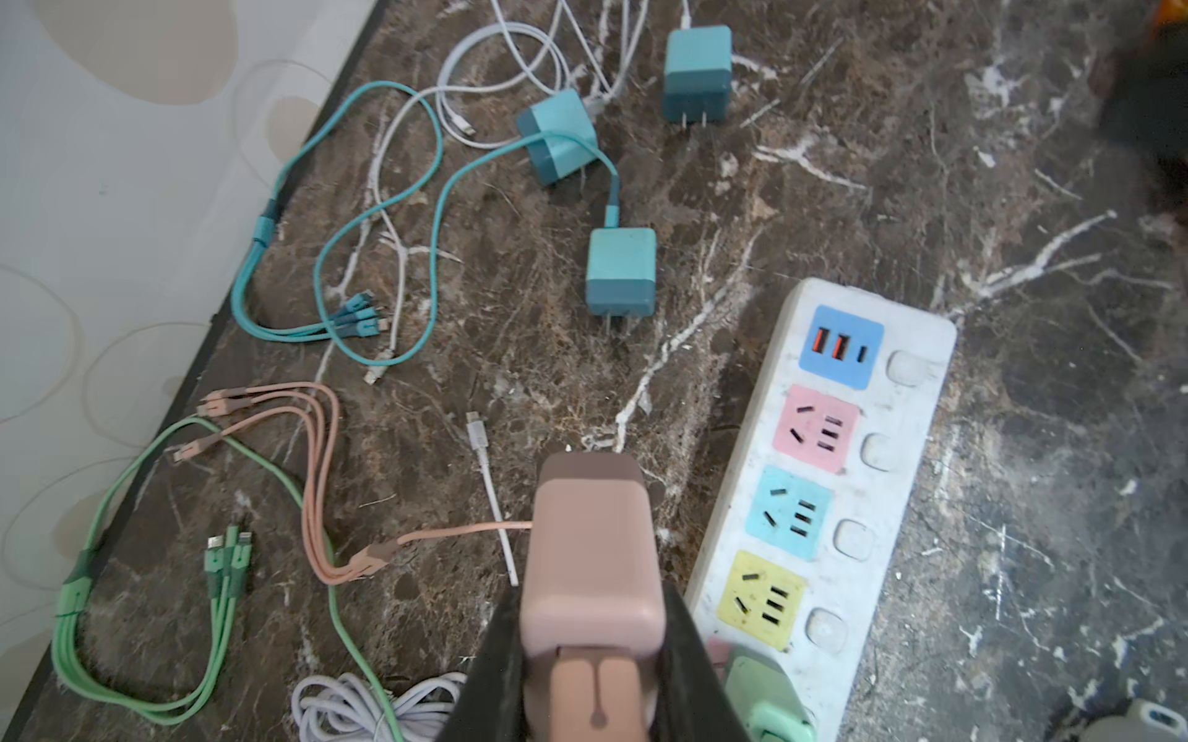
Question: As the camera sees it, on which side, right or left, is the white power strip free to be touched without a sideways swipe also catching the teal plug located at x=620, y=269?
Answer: right

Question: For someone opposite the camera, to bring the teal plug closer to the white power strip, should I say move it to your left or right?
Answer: left

